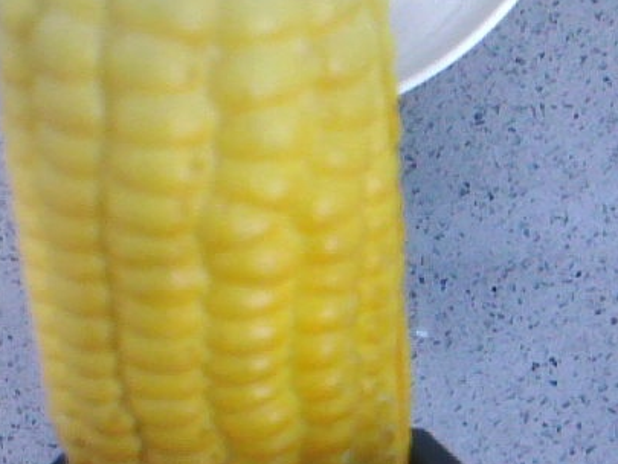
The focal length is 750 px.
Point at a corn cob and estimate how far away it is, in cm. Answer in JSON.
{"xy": [209, 310], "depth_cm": 7.9}
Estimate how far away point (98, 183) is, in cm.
7.4
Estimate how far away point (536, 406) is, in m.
0.24
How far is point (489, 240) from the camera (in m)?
0.24
